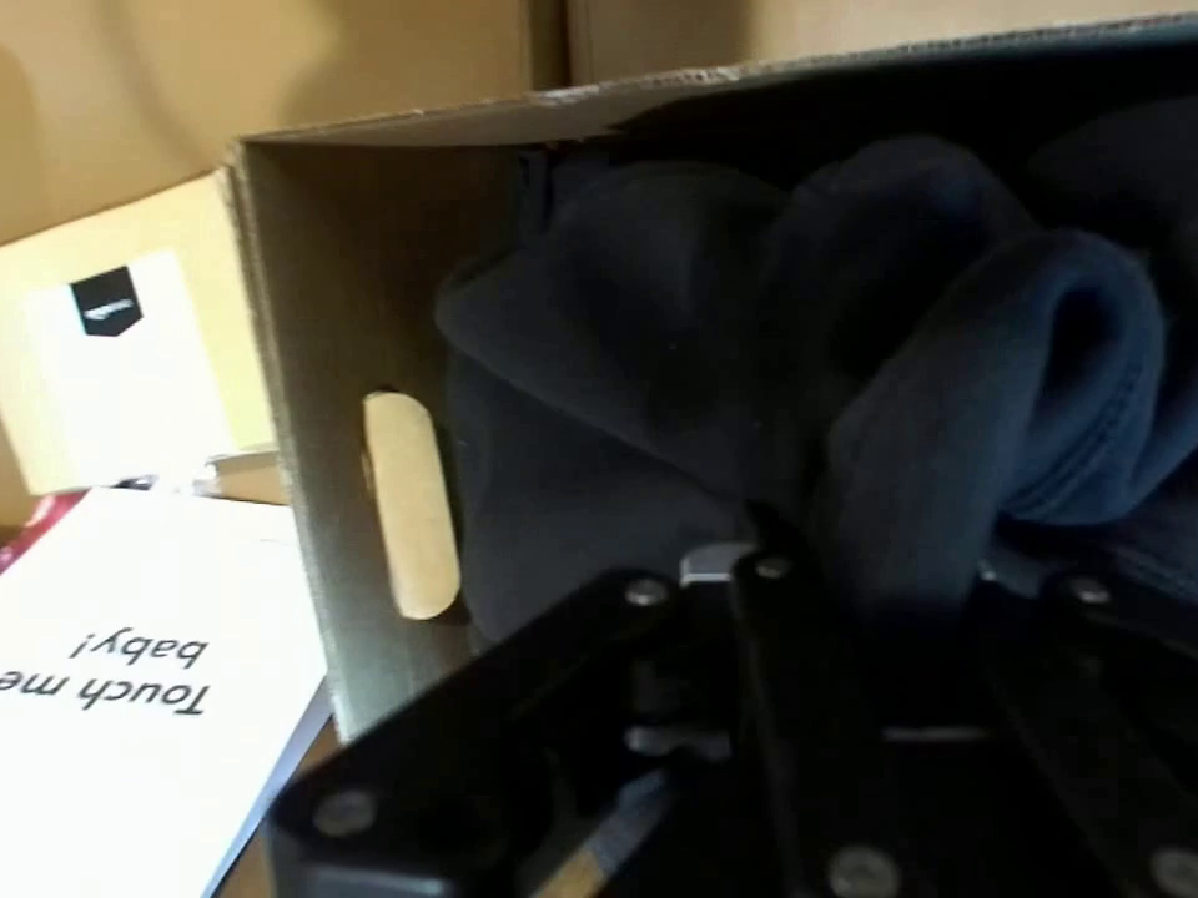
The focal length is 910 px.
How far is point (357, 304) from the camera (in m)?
0.37
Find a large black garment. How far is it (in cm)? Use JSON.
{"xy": [985, 376], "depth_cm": 12.5}
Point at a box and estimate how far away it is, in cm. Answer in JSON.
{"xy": [104, 303], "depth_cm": 58.5}
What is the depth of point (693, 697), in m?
0.12
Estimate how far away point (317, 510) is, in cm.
35.9
